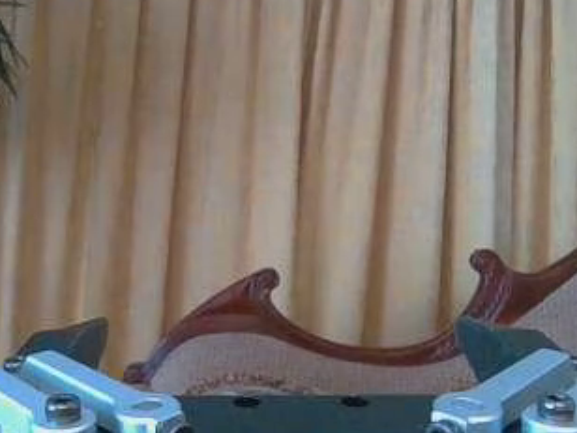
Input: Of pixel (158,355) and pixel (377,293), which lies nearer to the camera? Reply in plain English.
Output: I'd say pixel (158,355).
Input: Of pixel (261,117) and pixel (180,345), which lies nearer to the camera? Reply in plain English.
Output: I'd say pixel (180,345).
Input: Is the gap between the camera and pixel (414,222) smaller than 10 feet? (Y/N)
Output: Y
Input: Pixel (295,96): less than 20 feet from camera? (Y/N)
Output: Y
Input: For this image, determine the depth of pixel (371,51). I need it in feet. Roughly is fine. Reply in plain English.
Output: Looks like 8 feet.
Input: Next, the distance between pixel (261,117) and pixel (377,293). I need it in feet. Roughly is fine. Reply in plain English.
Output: Roughly 2 feet.
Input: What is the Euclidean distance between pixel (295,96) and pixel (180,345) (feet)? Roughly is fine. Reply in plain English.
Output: It's about 3 feet.
